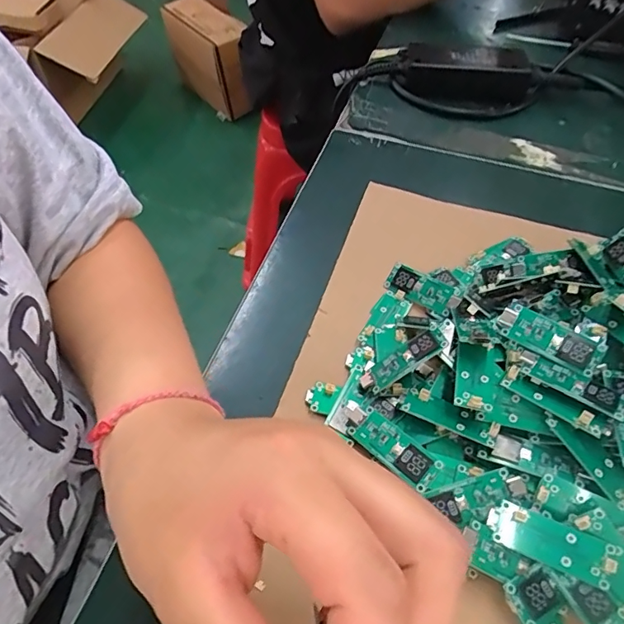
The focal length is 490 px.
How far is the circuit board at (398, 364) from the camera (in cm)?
26.5
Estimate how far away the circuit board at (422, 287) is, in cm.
31.4
